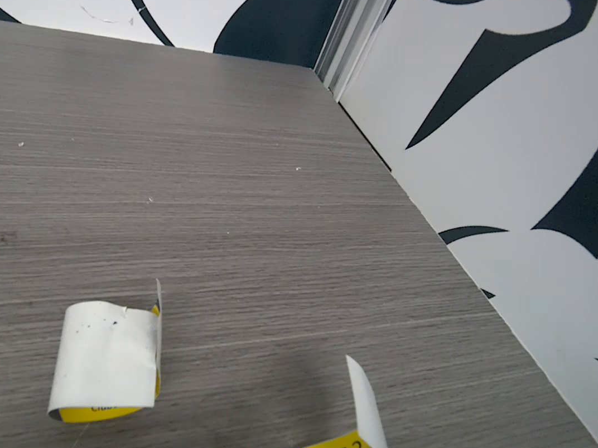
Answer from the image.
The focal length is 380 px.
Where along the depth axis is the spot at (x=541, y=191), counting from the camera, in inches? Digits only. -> 14.0
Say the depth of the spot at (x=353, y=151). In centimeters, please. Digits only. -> 37.6
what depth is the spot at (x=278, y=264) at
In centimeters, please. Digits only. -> 23.3
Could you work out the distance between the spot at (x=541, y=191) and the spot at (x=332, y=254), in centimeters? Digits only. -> 19.2
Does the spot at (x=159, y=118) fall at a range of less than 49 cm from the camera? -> Yes
